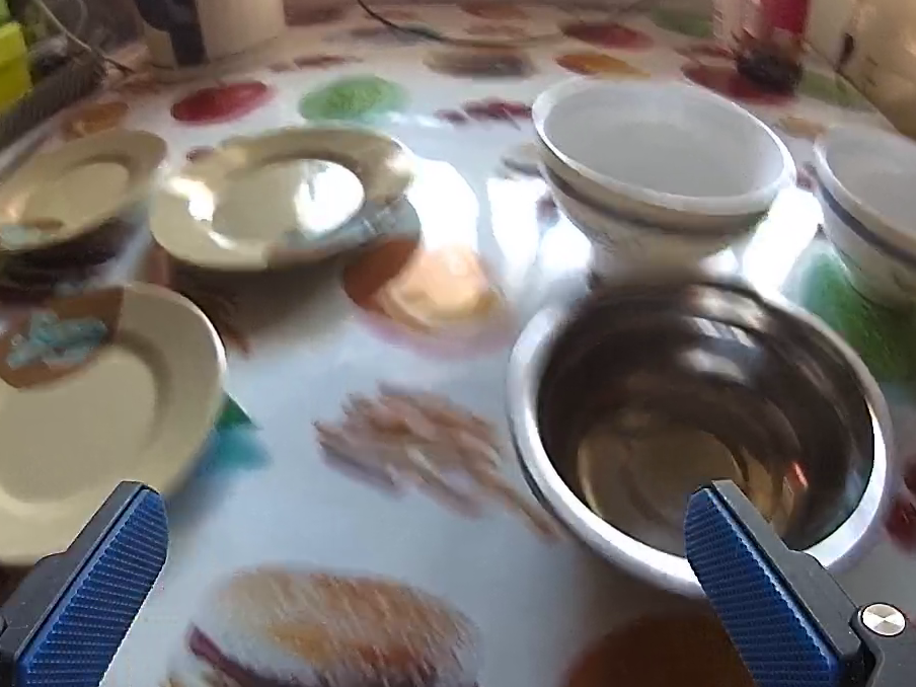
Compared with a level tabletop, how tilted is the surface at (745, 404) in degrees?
about 39°
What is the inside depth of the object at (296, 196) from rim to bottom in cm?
about 1.2cm
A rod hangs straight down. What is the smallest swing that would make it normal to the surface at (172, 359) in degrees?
about 21°
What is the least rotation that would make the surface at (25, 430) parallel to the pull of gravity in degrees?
about 89°
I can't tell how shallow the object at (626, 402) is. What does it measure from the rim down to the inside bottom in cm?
about 3.7cm
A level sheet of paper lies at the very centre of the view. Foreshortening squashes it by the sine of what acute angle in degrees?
about 45°
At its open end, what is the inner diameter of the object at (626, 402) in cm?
about 11.4cm
